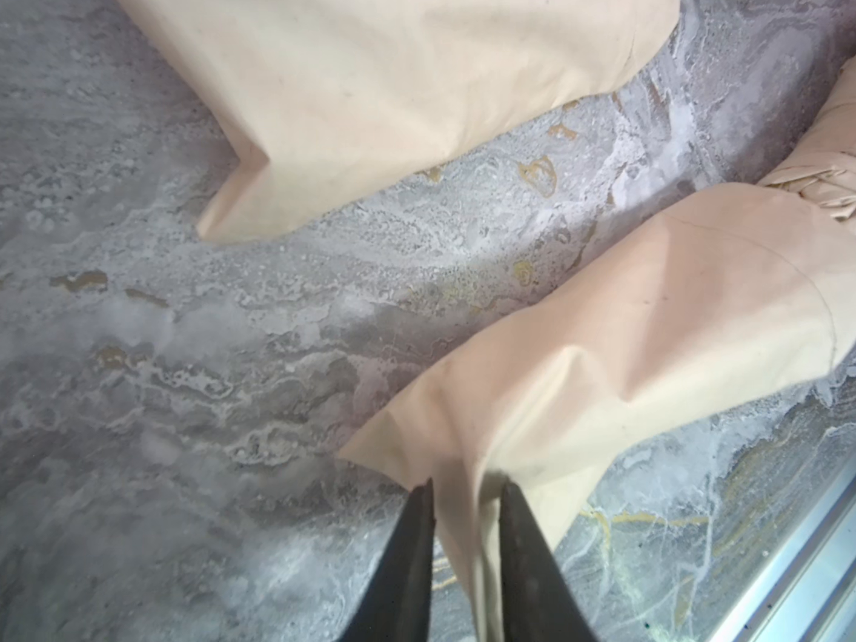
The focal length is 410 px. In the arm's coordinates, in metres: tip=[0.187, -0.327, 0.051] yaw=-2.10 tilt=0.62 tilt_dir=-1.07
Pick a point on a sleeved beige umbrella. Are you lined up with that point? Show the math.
Sleeved beige umbrella: pixel (719, 310)
Going straight down, the gripper lands at: (467, 503)
Gap right in the picture: about 0.072 m
Gap up in the picture: about 0.041 m
Picture right, in the arm's axes = (cos(yaw), sin(yaw)) = (cos(-2.10), sin(-2.10)) = (-0.505, -0.863)
Picture up, in the arm's axes = (-sin(yaw), cos(yaw)) = (0.863, -0.505)
Move = gap right * picture right + gap up * picture up = 0.072 * (-0.505, -0.863) + 0.041 * (0.863, -0.505) = (-0.001, -0.083) m
New position = tip + move = (0.187, -0.327) + (-0.001, -0.083) = (0.186, -0.410) m
Length of the move = sqrt((-0.001)^2 + (-0.083)^2) = 0.083 m
Lined up (within 0.02 m)? 0.083 >= 0.02, so no
